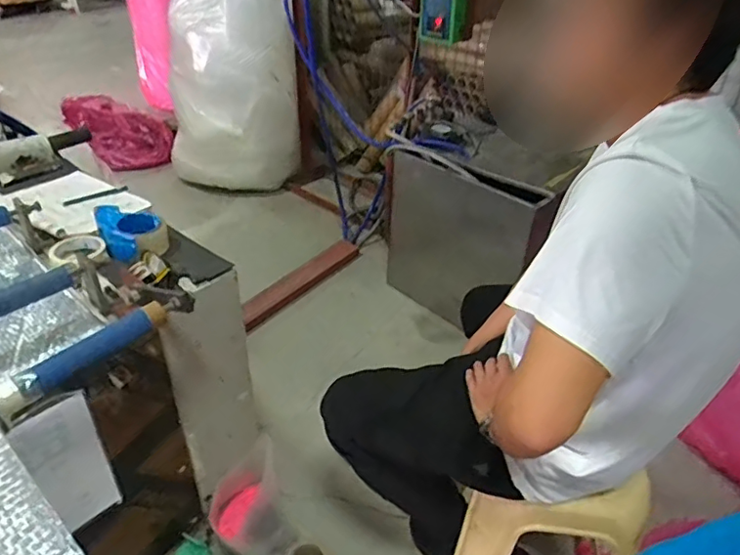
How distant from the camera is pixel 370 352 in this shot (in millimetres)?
2048

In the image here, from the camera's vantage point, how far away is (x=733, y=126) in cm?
61.7

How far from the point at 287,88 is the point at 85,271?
198.5cm

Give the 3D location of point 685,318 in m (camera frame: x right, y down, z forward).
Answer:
(0.351, 0.045, 0.625)

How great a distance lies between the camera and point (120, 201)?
120.4 centimetres

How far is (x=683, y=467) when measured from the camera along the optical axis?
1.49 meters

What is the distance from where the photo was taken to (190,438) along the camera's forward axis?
3.639 ft

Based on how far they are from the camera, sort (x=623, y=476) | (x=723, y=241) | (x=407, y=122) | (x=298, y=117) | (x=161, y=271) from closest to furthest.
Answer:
(x=723, y=241)
(x=623, y=476)
(x=161, y=271)
(x=407, y=122)
(x=298, y=117)

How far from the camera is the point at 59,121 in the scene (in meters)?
2.33

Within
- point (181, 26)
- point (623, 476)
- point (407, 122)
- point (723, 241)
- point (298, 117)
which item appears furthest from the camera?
point (298, 117)

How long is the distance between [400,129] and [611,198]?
151.3 centimetres

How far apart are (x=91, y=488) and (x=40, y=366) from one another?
1.138 feet

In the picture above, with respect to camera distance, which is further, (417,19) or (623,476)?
(417,19)

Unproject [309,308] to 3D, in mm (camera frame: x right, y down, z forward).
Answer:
(-231, 118, 2152)

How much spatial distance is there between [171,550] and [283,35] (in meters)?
2.15

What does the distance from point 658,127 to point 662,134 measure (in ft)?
0.05

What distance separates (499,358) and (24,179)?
118.6 centimetres

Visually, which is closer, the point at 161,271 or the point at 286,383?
the point at 161,271

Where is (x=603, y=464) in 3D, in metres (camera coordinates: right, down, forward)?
(0.326, 0.261, 0.784)

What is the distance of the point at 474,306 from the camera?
131.6 centimetres

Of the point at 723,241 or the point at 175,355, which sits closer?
the point at 723,241

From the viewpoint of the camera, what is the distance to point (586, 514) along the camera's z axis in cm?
86.8

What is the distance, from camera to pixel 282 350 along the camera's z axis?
206.5 centimetres
